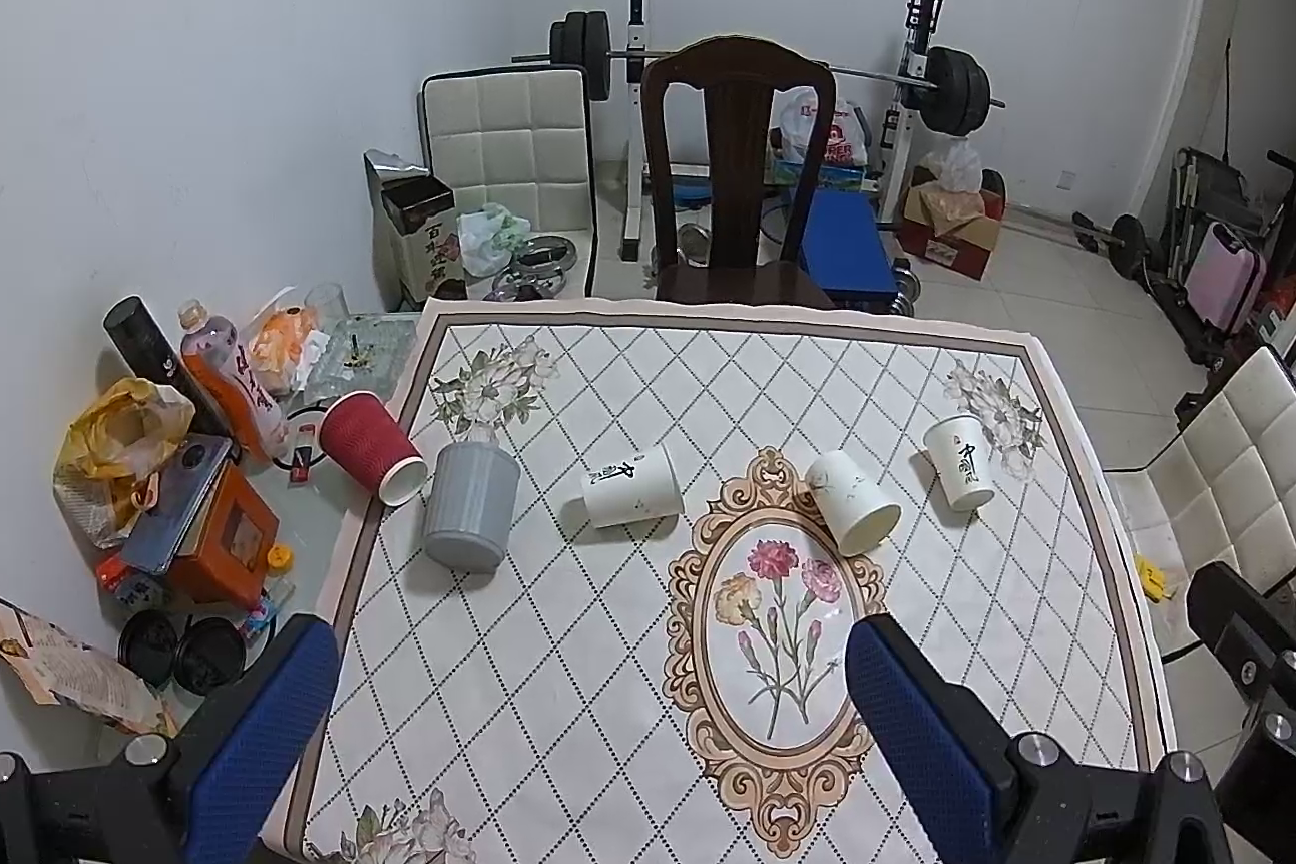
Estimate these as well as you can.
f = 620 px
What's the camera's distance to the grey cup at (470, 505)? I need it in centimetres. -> The grey cup at (470, 505) has a depth from the camera of 54 centimetres.
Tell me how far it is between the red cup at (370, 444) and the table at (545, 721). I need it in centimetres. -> The 3D distance between the red cup at (370, 444) and the table at (545, 721) comes to 32 centimetres.
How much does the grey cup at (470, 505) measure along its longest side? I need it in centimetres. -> The longest side of the grey cup at (470, 505) is approximately 12 centimetres.
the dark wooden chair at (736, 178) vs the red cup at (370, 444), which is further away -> Comparing the dark wooden chair at (736, 178) with the red cup at (370, 444), the object at greater depth is the dark wooden chair.
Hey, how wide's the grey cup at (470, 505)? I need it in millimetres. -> The grey cup at (470, 505) has a width of 80 millimetres.
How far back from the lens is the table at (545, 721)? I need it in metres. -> Along the camera's viewing axis, the table at (545, 721) is 0.49 metres out.
